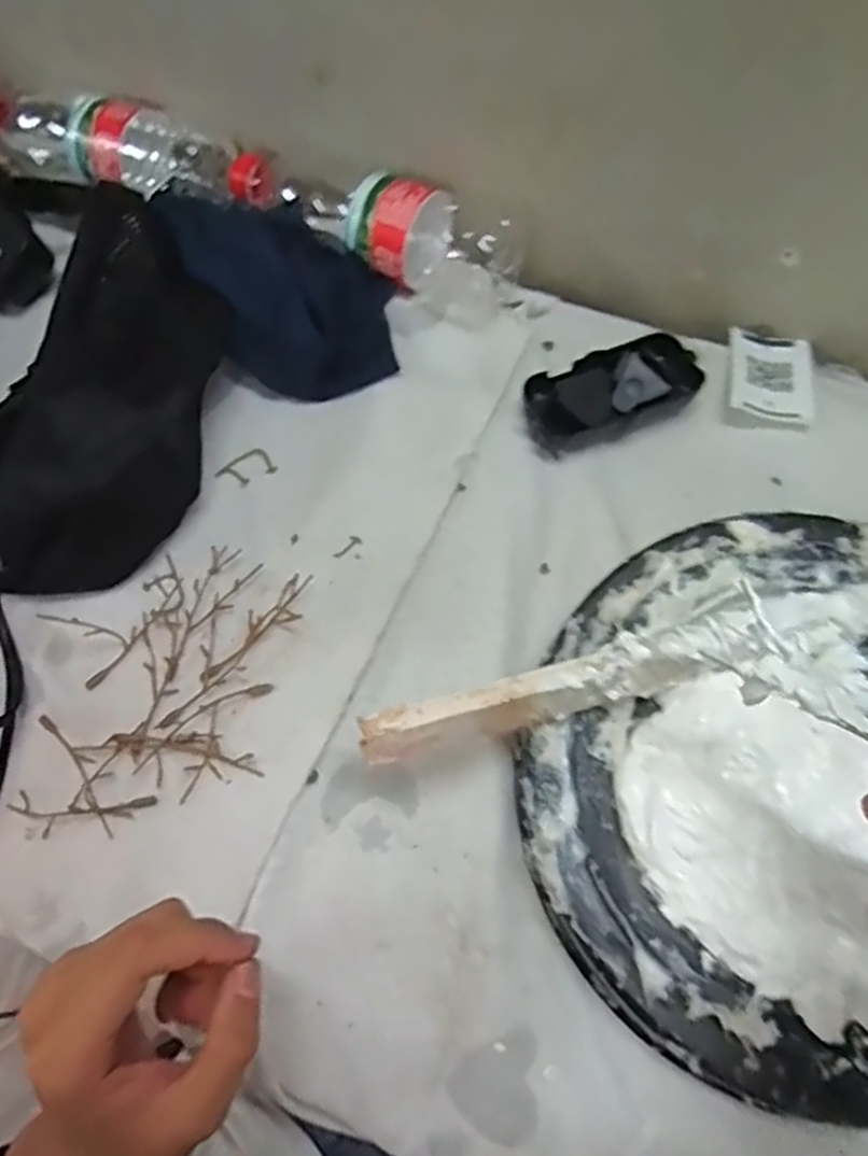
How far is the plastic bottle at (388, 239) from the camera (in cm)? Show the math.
Edges: (233, 158), (510, 300)
Actual size ≈ 21.3 cm
Size in pixels = √((510 - 233)² + (300 - 158)²) = 311 px
Focal length ≈ 780 px
Depth = focal length × actual size / size in pixels = 780 × 21.3 / 311 = 53.4 cm
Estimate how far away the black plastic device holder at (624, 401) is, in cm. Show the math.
Edges: (526, 424), (695, 357)
Actual size ≈ 11.5 cm
Size in pixels = √((695 - 526)² + (424 - 357)²) = 182 px
Depth = focal length × actual size / size in pixels = 780 × 11.5 / 182 = 49.3 cm
